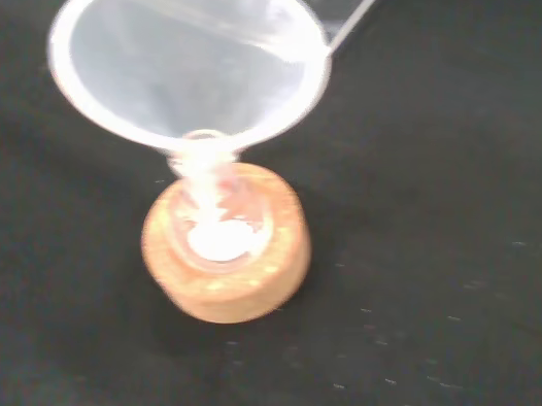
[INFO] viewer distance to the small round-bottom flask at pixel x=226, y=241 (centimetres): 29.4
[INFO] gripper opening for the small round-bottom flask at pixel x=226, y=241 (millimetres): 83
